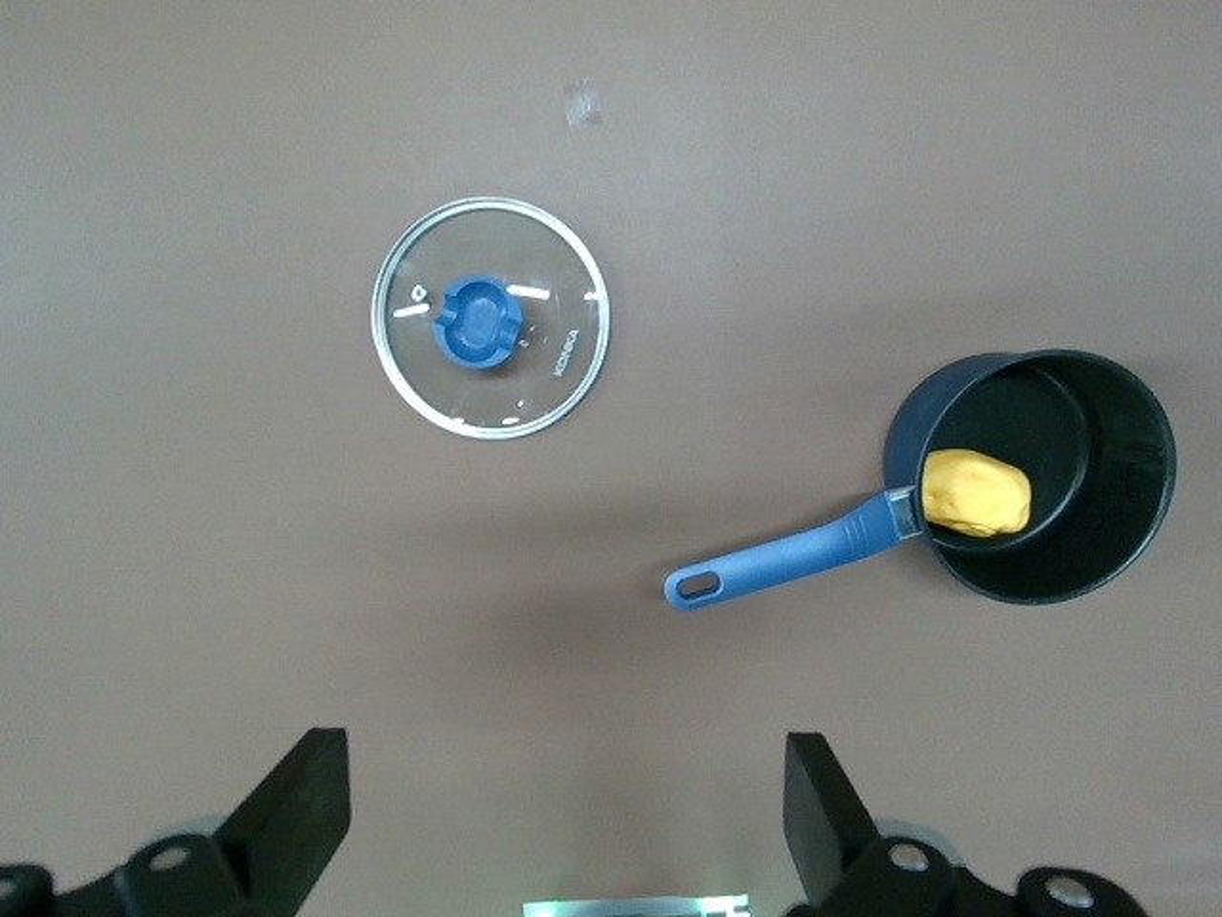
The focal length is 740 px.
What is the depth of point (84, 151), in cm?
51.6
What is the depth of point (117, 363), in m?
0.545
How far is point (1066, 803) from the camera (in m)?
0.611
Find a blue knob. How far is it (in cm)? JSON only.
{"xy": [478, 325], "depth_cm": 49.3}
